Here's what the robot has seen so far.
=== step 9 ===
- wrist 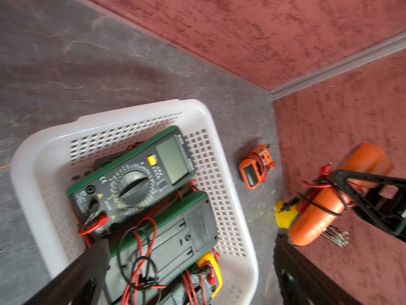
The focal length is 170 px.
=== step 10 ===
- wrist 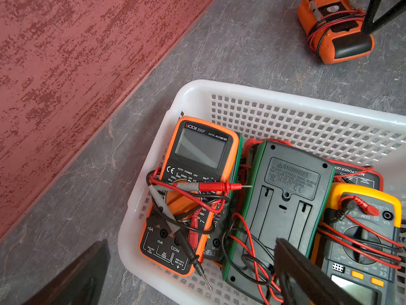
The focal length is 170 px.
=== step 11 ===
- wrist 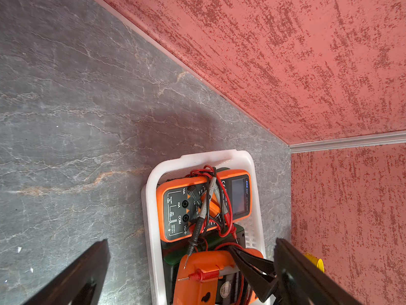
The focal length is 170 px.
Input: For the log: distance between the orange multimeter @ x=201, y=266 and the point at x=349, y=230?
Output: 75.6 centimetres
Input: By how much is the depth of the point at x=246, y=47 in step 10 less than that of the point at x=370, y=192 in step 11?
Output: 28.4 centimetres
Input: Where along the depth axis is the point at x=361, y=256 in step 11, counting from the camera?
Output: 67.1 centimetres
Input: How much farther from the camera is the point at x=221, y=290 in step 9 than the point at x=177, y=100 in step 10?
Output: 7.0 centimetres
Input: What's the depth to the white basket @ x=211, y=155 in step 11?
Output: 29.2 centimetres
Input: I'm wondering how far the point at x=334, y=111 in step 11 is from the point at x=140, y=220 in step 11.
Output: 64.3 centimetres
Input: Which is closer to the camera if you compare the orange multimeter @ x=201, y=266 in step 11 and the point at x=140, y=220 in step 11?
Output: the orange multimeter @ x=201, y=266 in step 11
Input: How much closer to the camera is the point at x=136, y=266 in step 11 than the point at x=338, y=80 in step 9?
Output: 37.2 centimetres
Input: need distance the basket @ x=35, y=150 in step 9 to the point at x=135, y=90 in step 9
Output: 22.0 centimetres
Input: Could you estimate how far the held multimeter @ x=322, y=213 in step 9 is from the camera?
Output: 27.3 centimetres
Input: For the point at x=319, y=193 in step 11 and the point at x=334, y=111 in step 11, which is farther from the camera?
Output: the point at x=319, y=193 in step 11
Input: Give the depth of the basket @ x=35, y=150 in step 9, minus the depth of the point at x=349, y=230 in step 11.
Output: -56.9 centimetres
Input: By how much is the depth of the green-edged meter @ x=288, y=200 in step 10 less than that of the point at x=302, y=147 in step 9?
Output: 53.6 centimetres
